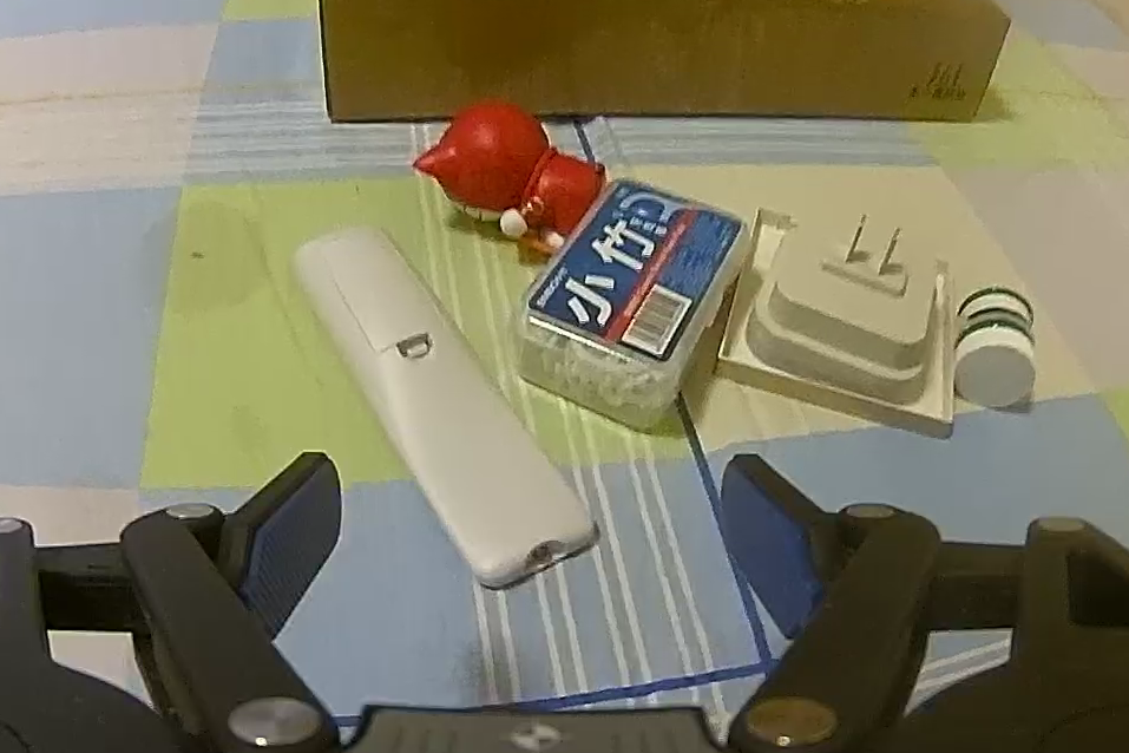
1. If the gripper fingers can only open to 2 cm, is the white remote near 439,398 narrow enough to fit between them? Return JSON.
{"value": false}
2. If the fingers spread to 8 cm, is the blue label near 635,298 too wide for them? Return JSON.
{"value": false}
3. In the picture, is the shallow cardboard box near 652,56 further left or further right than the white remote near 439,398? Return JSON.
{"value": "right"}
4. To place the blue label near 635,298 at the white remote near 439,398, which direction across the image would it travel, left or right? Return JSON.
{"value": "left"}
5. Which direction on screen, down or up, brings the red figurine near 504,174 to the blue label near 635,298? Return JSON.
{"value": "down"}
